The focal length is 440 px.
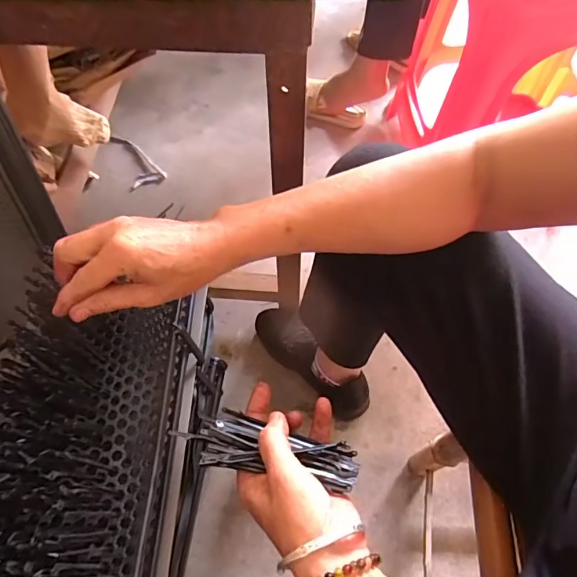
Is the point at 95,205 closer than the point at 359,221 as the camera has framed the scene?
No

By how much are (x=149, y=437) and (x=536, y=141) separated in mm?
356

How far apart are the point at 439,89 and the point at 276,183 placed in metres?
0.810

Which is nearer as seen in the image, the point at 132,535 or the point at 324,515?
the point at 324,515

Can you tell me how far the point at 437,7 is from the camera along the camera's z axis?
0.921 m

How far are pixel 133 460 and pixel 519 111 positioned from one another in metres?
1.233

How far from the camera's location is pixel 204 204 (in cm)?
105.0

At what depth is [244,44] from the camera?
39.5 centimetres

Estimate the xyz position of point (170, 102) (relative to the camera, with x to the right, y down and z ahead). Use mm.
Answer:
(-313, -493, 1180)

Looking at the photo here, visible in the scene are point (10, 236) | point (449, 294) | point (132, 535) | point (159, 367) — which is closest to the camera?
point (132, 535)

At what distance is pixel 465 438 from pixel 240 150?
34.82 inches

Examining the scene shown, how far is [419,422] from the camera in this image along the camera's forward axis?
2.538 ft

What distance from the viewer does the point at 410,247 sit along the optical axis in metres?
0.370

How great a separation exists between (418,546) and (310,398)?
11.04 inches

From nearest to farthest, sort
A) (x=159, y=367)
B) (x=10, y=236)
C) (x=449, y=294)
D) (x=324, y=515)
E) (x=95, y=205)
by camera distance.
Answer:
(x=324, y=515) < (x=159, y=367) < (x=449, y=294) < (x=10, y=236) < (x=95, y=205)

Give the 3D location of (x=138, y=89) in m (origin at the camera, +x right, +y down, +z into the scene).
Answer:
(-0.386, -0.511, 1.143)

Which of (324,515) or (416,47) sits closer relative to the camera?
(324,515)

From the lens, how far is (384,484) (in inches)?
28.75

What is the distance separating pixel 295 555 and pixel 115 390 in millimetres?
198

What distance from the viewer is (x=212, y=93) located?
117.5 centimetres

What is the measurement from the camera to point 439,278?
1.380 feet

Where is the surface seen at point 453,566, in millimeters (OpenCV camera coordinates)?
(253, 427, 682)

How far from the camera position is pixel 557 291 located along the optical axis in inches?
16.35
